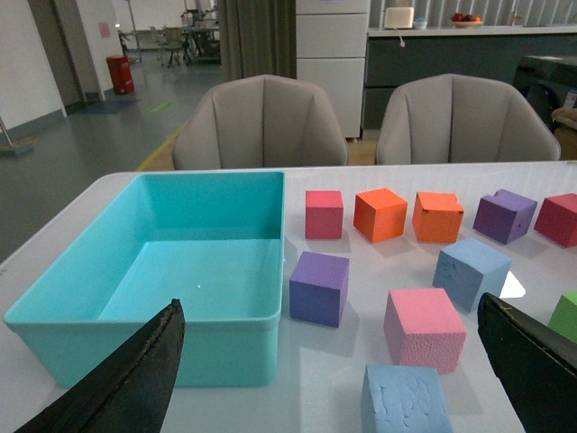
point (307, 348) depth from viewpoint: 39.8 centimeters
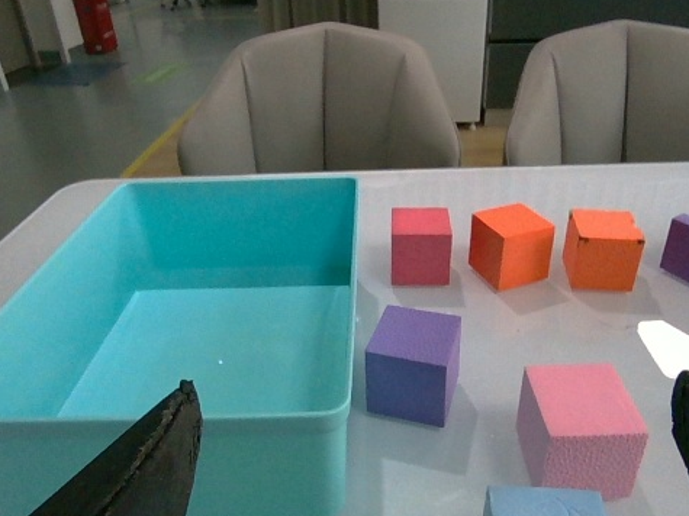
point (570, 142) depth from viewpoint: 101.2 centimeters
